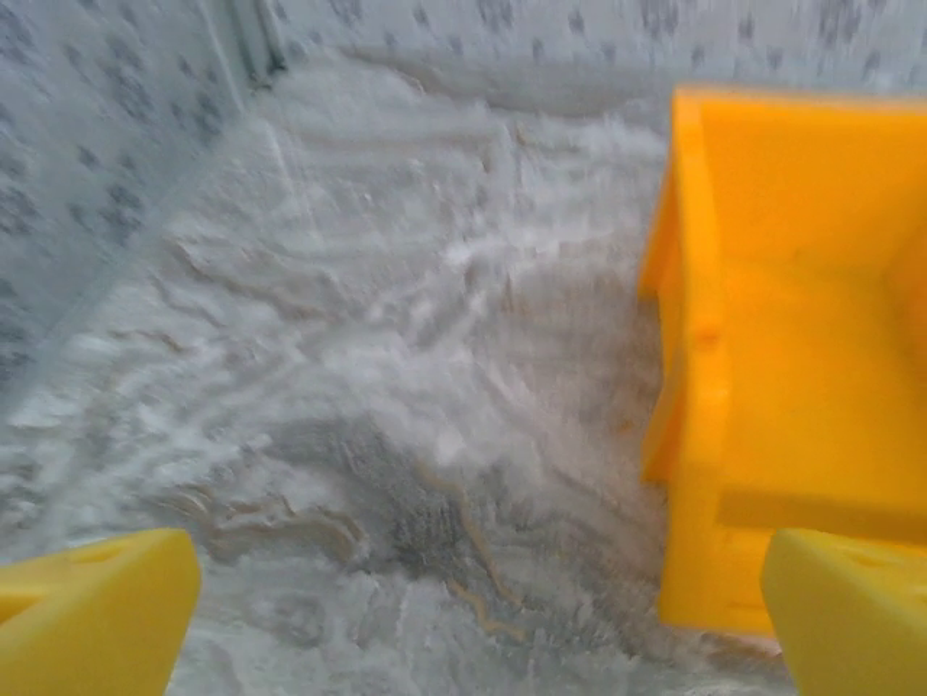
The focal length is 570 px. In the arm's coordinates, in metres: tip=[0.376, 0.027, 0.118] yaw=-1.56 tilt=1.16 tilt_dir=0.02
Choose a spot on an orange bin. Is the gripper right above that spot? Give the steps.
Orange bin: pixel (784, 271)
Spot straight below the gripper: (486, 684)
Error right in the image: about 0.137 m
Error up in the image: about 0.161 m
Image right, in the arm's axes = (cos(yaw), sin(yaw)) = (cos(-1.56), sin(-1.56)) = (0.011, -1.000)
Image up, in the arm's axes = (-sin(yaw), cos(yaw)) = (1.000, 0.011)
Move = error right * image right + error up * image up = 0.137 * (0.011, -1.000) + 0.161 * (1.000, 0.011) = (0.163, -0.135) m
New position = tip + move = (0.376, 0.027) + (0.163, -0.135) = (0.539, -0.108) m
Length of the move = sqrt(0.163^2 + (-0.135)^2) = 0.212 m
Lined up (within 0.02 m)? 0.212 >= 0.02, so no
